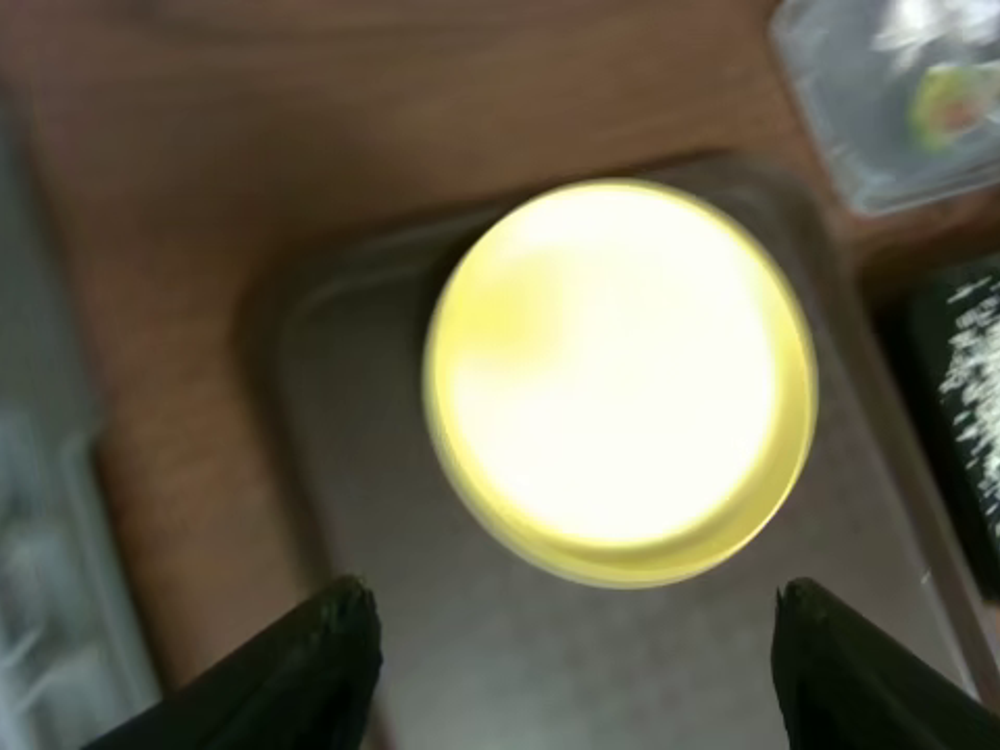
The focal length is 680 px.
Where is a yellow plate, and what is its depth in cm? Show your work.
Pixel: (619, 371)
Edge pixels: (509, 217), (732, 552)
Size in the image = √((732 − 509)² + (552 − 217)²) = 402 px
Real size ≈ 18.7 cm
Distance = focal length × real size ÷ size in the image = 680 × 18.7 ÷ 402 = 31.6 cm
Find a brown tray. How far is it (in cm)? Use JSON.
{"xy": [536, 663], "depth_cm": 29.8}
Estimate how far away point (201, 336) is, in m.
0.29
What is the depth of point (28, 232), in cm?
27.5
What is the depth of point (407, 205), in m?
0.33
